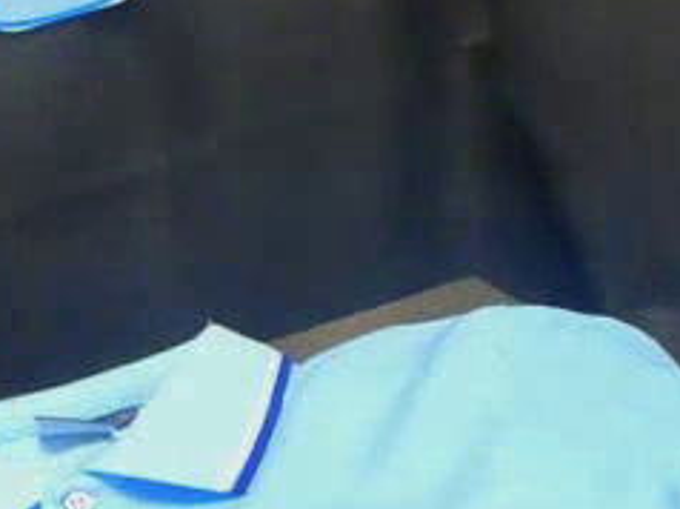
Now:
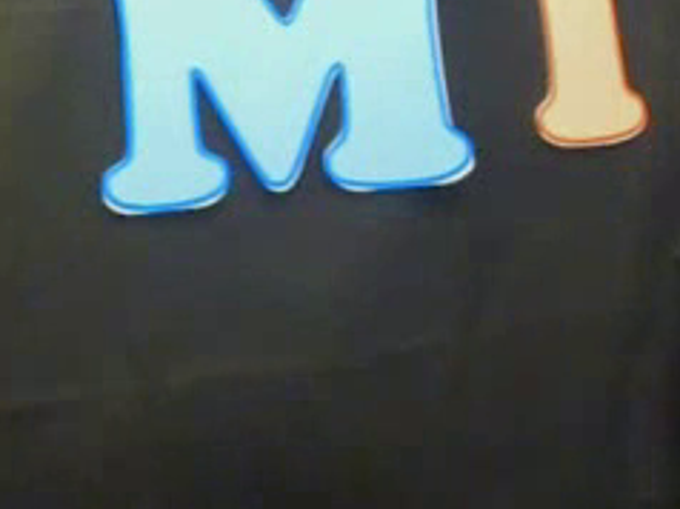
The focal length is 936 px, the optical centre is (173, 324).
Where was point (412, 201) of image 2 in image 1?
[83, 29]
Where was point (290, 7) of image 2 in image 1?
out of view
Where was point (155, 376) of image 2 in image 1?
out of view
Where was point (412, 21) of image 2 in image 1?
out of view
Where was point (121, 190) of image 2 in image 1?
out of view
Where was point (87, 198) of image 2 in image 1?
out of view
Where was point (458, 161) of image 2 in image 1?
out of view
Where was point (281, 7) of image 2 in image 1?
out of view
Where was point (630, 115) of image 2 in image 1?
out of view
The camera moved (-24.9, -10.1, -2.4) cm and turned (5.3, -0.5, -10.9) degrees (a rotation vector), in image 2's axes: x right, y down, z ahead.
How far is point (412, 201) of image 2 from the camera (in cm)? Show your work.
Match in image 1: (83, 29)
Lens distortion: too large to triangulate
Estimated depth ≈ 87.6 cm
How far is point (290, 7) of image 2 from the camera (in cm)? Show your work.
Match in image 1: out of view, so can't triangulate
Estimated depth ≈ 80.5 cm
